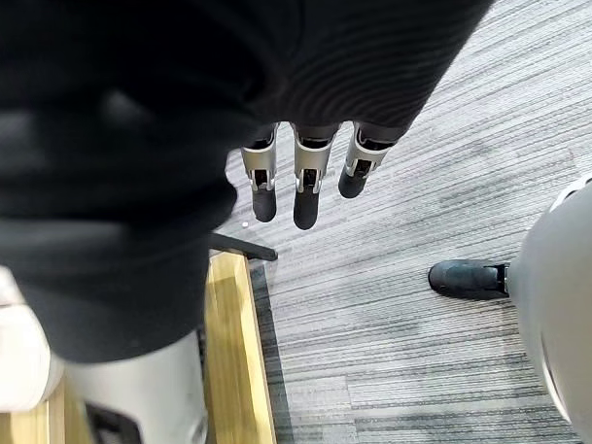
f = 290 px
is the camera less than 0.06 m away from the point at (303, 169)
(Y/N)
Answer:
N.
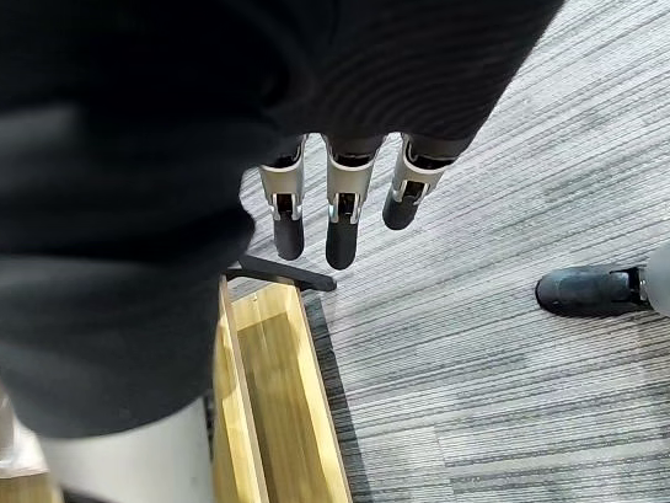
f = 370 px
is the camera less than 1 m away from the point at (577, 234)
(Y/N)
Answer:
Y.
